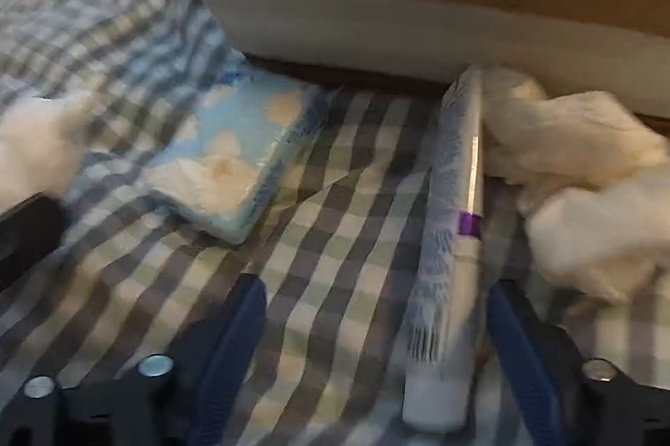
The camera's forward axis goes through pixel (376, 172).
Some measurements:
- How many cm is the tube from the camera along each axis? The axes are x right, y down, z forward; give signed x, y, z.
= [1.9, 4.0, 11.6]
